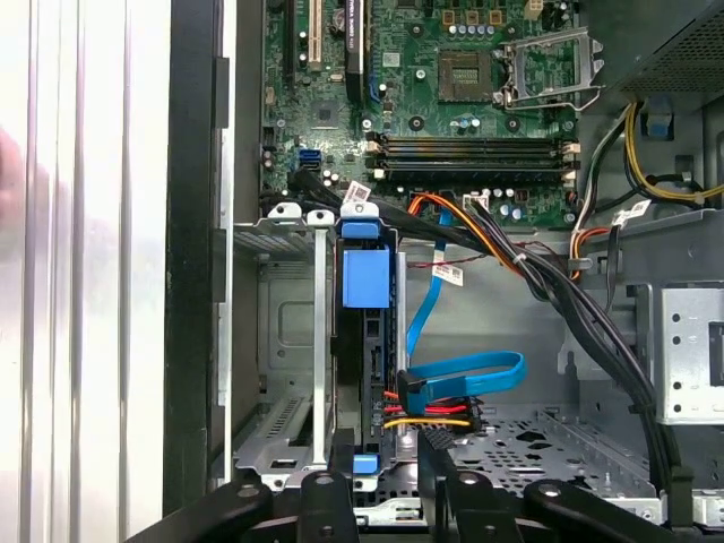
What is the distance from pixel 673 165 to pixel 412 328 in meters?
0.26

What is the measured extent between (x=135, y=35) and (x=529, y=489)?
433mm

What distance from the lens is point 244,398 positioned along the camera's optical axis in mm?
294

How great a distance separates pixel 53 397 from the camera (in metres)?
0.36

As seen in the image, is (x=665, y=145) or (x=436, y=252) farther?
(x=665, y=145)

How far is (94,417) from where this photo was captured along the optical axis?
0.36 metres

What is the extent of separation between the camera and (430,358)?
0.36 m

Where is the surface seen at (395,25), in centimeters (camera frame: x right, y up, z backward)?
(2.8, 20.0, -35.2)

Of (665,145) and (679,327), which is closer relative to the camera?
(679,327)

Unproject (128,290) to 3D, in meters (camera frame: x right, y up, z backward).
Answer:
(-0.189, -0.010, -0.363)

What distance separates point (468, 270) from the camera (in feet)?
1.19

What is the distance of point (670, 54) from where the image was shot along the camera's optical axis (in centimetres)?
26.9

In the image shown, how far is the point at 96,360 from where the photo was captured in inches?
14.22

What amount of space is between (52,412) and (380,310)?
0.31 metres

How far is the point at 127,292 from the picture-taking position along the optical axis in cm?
36.3

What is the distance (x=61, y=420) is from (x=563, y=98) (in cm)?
47.0

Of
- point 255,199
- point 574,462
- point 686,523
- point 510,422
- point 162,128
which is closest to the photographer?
point 686,523

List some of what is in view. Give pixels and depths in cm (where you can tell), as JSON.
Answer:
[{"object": "blue flat cable", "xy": [464, 379]}, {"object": "drive cage", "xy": [367, 328], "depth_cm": 20.9}, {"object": "motherboard", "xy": [453, 102], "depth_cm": 34.9}]
